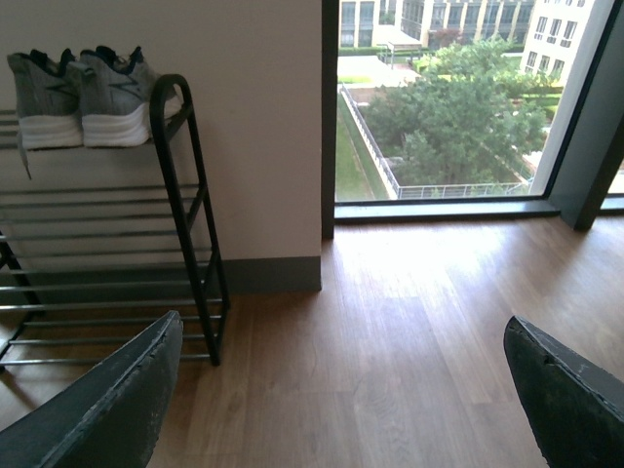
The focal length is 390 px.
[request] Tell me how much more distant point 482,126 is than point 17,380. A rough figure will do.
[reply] 17 inches
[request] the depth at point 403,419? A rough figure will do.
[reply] 29 inches
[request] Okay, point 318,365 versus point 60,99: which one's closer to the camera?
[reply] Point 60,99
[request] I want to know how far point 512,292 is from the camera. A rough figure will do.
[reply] 41 inches
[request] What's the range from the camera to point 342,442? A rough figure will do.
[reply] 28 inches
